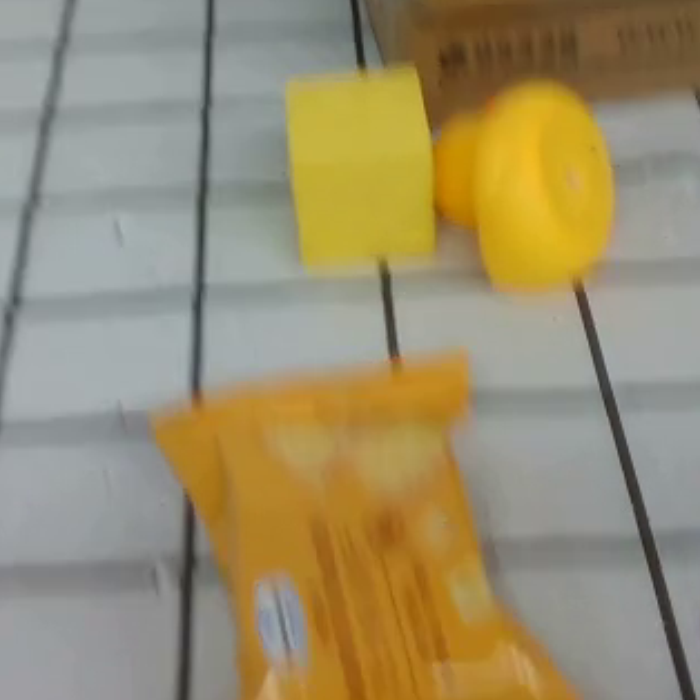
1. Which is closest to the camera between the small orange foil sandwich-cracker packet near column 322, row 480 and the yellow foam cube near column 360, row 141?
the small orange foil sandwich-cracker packet
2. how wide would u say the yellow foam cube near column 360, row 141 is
approx. 3.5 centimetres
